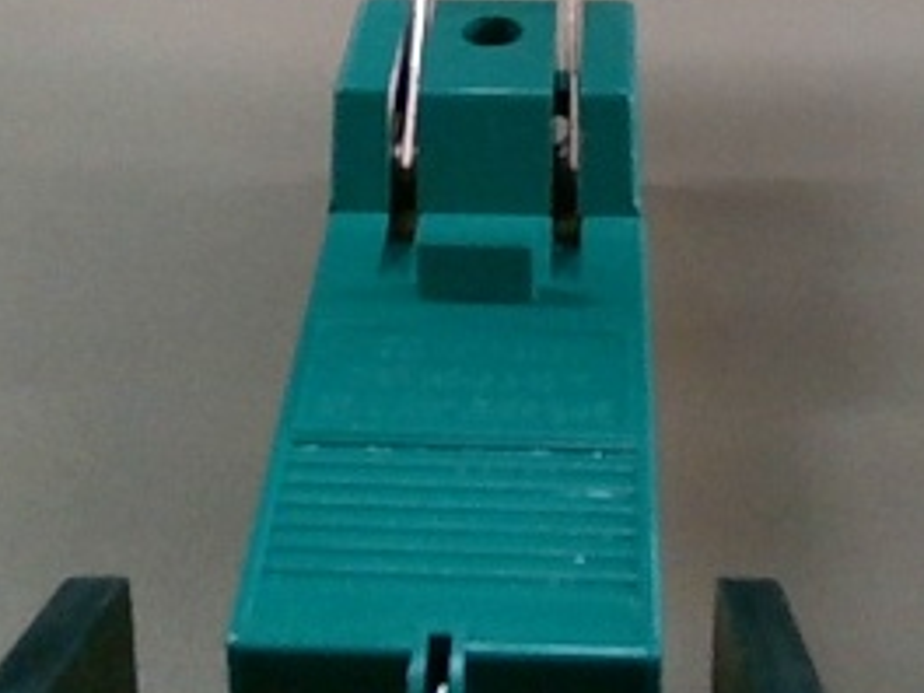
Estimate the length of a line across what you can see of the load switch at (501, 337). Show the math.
Actual size ≈ 4.3 cm
Opposite edges: (299, 337), (652, 337)
Size in the image = 652 - 299 = 353 px
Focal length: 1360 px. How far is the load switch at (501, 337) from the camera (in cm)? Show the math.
Distance = focal length · actual size / size in the image = 1360 · 4.3 / 353 = 16.6 cm
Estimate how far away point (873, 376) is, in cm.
20.2
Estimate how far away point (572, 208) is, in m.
0.185
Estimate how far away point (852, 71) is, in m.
0.274
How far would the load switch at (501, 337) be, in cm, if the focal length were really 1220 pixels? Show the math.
Distance = focal length · actual size / size in the image = 1220 · 4.3 / 353 = 14.9 cm
